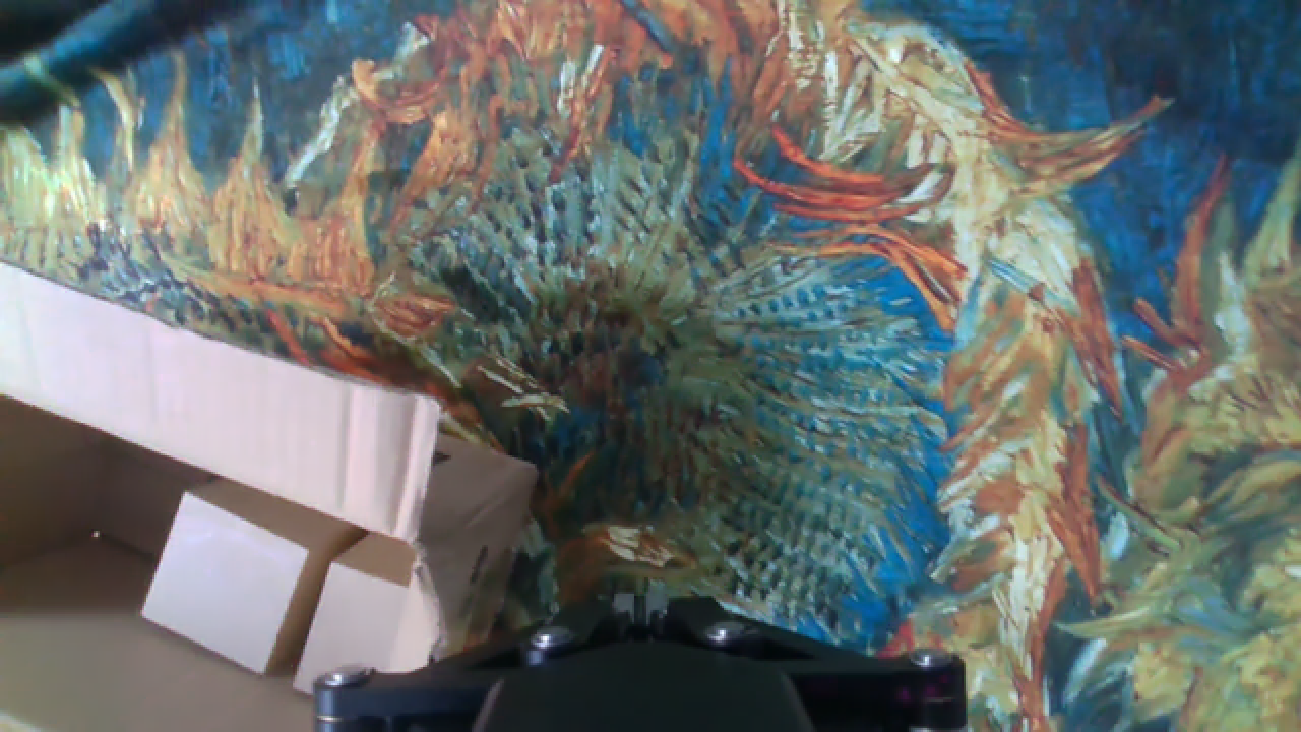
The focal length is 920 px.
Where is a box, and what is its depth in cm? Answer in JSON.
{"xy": [251, 550], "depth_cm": 38.2}
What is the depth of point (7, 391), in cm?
30.2
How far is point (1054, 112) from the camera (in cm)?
39.7
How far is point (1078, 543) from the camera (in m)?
0.403
